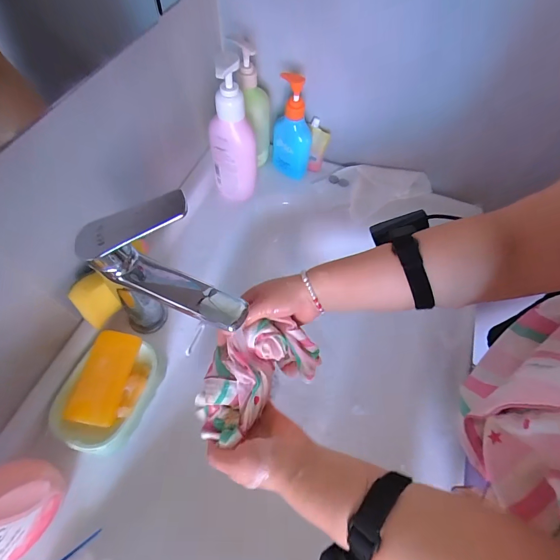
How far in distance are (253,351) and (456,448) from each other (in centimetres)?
27.2

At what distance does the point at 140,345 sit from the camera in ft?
1.35

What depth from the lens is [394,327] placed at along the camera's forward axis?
0.57 m

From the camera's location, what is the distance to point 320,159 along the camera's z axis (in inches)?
24.55

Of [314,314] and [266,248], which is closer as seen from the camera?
[314,314]

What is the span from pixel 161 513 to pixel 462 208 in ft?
2.24

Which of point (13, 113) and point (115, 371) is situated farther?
point (13, 113)

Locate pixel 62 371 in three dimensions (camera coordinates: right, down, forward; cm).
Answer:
(-26.5, 11.1, 40.6)

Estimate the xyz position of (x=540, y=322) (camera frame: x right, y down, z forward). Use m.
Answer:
(0.289, 0.048, 0.371)

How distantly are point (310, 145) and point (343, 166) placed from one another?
3.37 inches

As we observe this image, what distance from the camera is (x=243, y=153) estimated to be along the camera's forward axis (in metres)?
0.49

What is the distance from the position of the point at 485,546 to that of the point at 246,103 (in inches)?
22.81

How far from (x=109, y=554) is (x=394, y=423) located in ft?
1.28

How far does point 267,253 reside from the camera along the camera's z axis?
24.82 inches

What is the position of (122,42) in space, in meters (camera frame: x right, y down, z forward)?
(-0.255, -0.382, 0.538)

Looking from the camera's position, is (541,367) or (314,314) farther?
(314,314)

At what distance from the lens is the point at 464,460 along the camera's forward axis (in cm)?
39.6

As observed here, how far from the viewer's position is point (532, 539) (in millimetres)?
251

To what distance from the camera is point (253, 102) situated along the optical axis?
529 millimetres

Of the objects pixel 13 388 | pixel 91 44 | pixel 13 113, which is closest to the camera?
pixel 13 388

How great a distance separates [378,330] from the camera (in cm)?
57.8

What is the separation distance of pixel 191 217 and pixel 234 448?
37.4 centimetres

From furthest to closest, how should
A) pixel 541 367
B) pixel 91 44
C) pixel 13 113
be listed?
pixel 91 44, pixel 13 113, pixel 541 367
